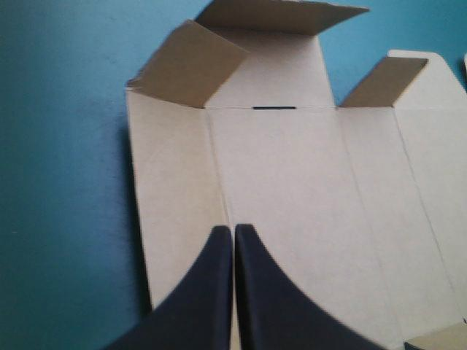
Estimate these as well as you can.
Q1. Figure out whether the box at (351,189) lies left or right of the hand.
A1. Right.

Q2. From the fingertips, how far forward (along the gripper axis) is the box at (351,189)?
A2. 289 mm.

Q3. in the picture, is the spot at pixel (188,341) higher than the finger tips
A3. No.

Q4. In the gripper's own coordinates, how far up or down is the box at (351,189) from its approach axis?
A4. Down: 118 mm.

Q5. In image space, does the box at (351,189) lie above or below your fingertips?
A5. Above.

